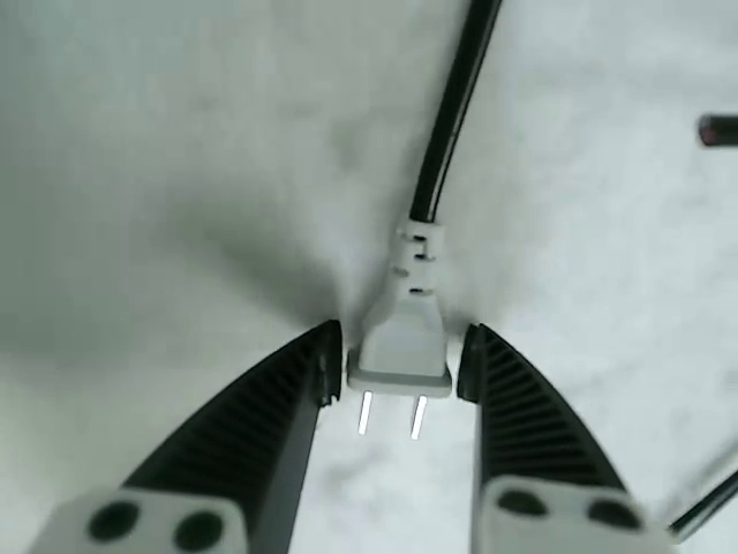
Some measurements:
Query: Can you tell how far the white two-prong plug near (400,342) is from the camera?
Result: 12.6 centimetres
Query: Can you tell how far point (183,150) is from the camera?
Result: 11.2 centimetres
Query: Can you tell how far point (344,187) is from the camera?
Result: 11.6 centimetres
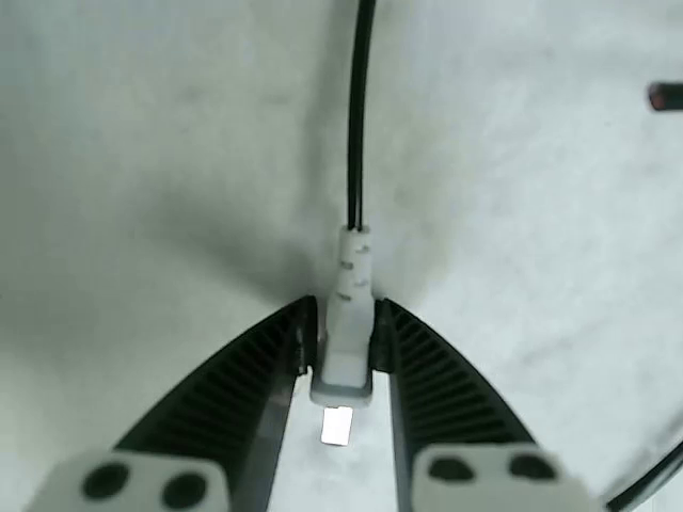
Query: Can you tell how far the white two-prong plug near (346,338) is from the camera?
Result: 12.0 centimetres
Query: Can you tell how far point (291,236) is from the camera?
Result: 12.2 centimetres
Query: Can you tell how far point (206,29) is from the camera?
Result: 10.3 centimetres
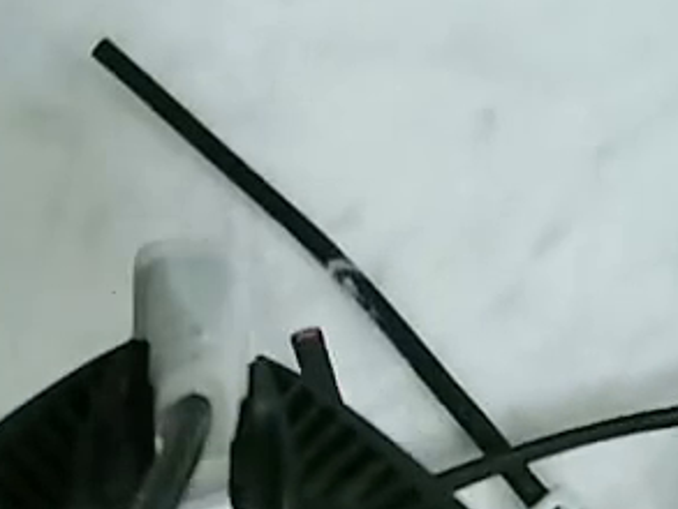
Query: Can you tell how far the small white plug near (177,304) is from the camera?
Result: 13.5 centimetres
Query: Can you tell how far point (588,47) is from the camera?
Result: 25.0 centimetres
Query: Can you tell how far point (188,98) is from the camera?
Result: 23.5 centimetres
